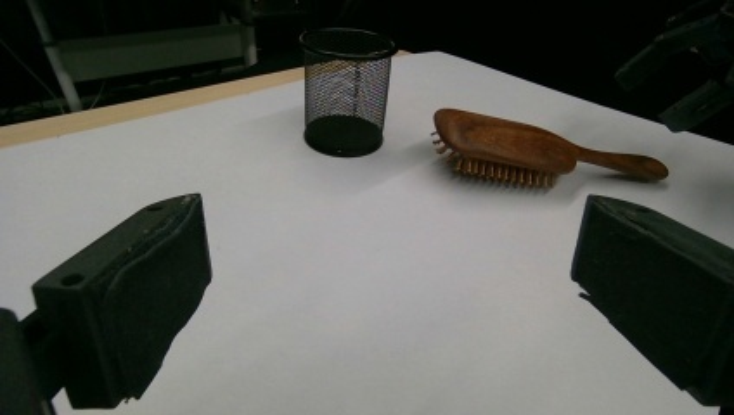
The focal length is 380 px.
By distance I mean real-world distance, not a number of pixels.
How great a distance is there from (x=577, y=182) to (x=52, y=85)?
6.287 feet

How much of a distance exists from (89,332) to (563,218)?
0.338m

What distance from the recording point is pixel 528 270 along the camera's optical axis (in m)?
0.268

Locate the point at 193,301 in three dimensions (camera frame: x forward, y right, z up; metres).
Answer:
(0.082, -0.038, -0.021)

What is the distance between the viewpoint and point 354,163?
362mm

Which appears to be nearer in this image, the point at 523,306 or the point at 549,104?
the point at 523,306

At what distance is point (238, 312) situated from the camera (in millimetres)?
221

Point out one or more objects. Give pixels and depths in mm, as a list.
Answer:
- cup (347, 90): 328 mm
- hairbrush (506, 146): 322 mm

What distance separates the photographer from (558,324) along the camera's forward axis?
233mm

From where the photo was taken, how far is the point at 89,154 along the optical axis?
33.6 cm

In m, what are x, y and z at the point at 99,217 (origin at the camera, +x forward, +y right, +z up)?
(0.274, -0.196, -0.007)

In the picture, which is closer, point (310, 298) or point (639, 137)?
point (310, 298)

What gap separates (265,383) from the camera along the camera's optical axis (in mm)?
190

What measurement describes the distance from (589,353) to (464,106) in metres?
0.356

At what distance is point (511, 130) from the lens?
0.339 meters

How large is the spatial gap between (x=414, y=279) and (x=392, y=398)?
82 mm

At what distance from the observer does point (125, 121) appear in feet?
1.274

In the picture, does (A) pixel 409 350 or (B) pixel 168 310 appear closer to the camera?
(B) pixel 168 310
